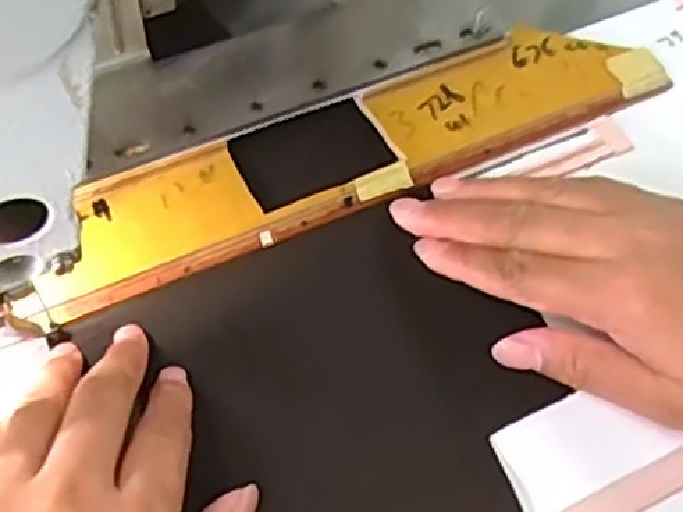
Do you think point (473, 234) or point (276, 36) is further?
point (276, 36)

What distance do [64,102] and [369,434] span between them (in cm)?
16.7

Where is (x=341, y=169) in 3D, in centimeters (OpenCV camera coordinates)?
(0.0, -3.7, 37.7)

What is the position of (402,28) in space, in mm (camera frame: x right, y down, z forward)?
(28, -106, 408)

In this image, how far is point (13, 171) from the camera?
0.699 ft

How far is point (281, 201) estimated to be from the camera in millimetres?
364

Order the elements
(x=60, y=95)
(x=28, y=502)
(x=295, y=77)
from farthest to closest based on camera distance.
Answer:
(x=295, y=77) → (x=28, y=502) → (x=60, y=95)

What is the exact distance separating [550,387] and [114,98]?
219 millimetres

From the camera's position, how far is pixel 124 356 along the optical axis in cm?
29.5

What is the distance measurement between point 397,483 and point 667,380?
99 millimetres

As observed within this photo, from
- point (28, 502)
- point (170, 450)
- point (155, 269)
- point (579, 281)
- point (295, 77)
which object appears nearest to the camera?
point (28, 502)

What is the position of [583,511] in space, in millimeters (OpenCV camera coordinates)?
(83, 87, 300)

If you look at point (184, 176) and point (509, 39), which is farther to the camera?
point (509, 39)

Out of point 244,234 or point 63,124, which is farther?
point 244,234

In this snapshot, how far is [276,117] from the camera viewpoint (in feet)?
1.236

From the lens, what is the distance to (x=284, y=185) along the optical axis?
1.208 feet

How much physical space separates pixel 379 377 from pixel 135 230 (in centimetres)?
11.3

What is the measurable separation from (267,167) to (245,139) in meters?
0.016

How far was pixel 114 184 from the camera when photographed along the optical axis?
35.9 cm

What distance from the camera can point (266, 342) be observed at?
1.088 feet

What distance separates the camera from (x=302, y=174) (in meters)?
0.373

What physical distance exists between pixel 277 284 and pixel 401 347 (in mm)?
54

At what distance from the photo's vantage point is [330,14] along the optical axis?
417 millimetres
